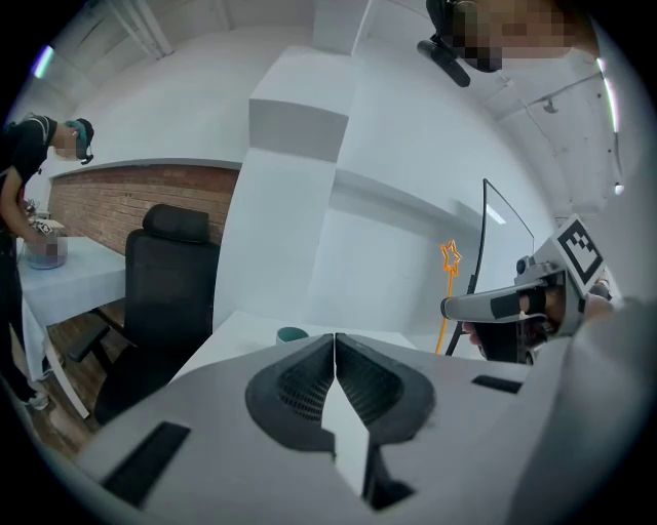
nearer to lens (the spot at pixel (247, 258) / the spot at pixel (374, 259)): The spot at pixel (247, 258)
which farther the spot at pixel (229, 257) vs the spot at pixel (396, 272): The spot at pixel (396, 272)
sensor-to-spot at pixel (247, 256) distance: 24 inches
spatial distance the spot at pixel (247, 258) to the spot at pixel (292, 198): 12 inches
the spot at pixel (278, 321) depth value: 24 inches
